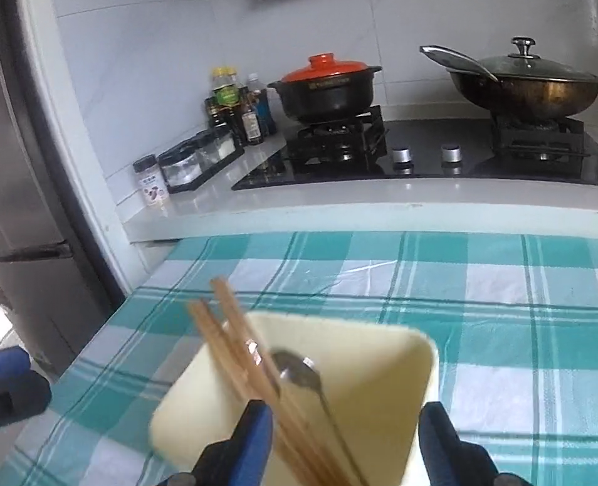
distance from camera to point (127, 44) (centimeters): 77.2
Euclidean point (197, 243)–point (127, 44) (centimeters): 53.6
farther of point (60, 281) and point (577, 435): point (60, 281)
farther from viewpoint point (426, 84) vs point (197, 243): point (426, 84)
depth reading for point (567, 100) (centimeters): 52.8
depth of point (225, 287) (centimeters): 28.9
Distance (point (567, 100), point (60, 281)) (centimeters): 128.0
